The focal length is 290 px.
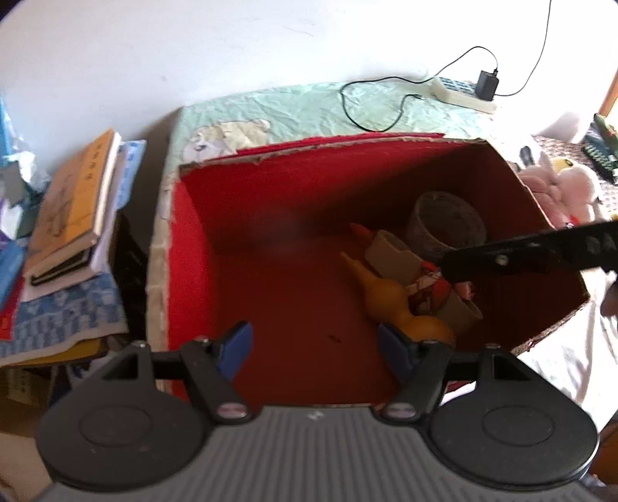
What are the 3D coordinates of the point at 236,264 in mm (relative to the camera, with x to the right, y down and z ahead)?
(-87, 8, 294)

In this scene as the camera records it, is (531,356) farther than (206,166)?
Yes

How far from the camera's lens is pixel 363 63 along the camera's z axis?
0.532m

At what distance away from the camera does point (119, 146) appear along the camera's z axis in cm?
43.1

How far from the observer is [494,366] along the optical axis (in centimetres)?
7.9

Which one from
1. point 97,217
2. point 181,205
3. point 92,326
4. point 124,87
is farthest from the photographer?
point 124,87

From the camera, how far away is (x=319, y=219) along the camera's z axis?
0.289 m

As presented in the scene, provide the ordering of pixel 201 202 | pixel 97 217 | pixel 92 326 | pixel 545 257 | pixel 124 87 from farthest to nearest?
pixel 124 87, pixel 97 217, pixel 92 326, pixel 201 202, pixel 545 257

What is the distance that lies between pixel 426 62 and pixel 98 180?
730mm

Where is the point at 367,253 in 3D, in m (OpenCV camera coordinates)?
(0.048, -0.002, 0.284)

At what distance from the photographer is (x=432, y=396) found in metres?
0.065

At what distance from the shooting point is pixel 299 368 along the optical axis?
0.240 m

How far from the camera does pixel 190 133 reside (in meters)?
0.437

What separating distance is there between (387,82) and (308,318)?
0.580m

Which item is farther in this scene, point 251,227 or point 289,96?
point 289,96

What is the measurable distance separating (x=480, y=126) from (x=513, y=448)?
63.5 cm

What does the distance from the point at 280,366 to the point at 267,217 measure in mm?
138

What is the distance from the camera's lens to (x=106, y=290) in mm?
285

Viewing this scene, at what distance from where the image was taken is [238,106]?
485 millimetres

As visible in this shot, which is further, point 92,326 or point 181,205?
point 92,326

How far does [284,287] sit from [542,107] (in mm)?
1128

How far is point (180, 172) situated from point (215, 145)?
0.835ft

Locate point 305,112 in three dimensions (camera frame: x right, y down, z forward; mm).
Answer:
(-23, -259, 472)
